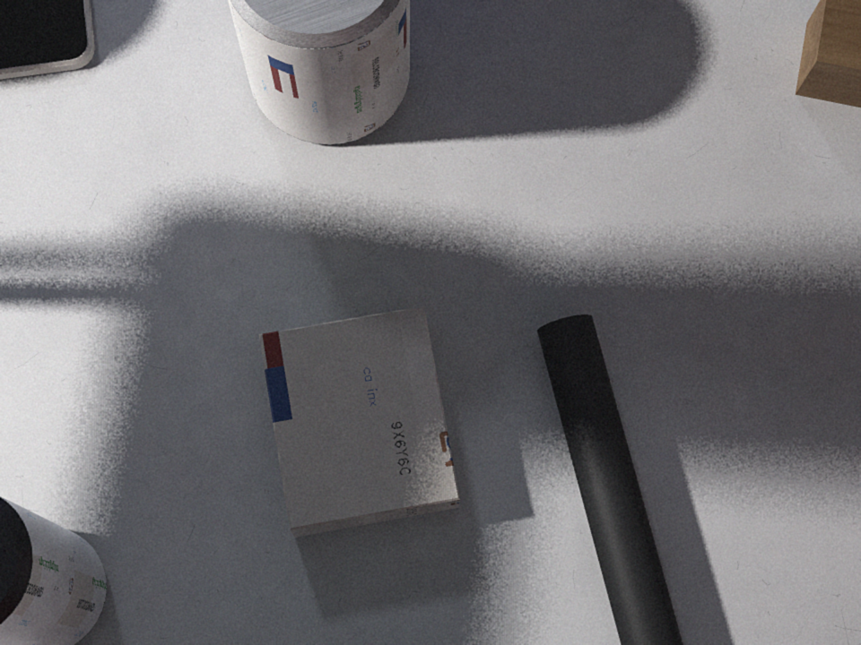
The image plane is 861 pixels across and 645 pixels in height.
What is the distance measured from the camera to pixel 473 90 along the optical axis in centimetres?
68.0

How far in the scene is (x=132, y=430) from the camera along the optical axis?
2.093ft

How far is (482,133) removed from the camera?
674 millimetres

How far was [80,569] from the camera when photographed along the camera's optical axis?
1.866 ft

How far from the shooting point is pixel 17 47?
0.673m

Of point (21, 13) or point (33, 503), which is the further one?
point (21, 13)

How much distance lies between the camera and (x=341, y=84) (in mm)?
606

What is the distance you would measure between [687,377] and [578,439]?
0.064 m

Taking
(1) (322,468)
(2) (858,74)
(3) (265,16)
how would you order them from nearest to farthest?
1. (3) (265,16)
2. (1) (322,468)
3. (2) (858,74)

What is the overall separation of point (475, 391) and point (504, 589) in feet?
0.284

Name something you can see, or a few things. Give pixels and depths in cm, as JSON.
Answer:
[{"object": "box", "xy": [359, 421], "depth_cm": 61.1}]

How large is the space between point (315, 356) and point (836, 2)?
0.279m

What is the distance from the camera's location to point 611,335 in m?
0.651

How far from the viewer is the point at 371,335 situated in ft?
2.036

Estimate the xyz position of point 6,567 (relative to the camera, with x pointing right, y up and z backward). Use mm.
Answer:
(-141, -82, -491)

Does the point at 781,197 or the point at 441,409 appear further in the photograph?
the point at 781,197

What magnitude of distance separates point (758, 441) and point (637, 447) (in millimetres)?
53

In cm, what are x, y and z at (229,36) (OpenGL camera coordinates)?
(-9.4, 13.3, -68.5)
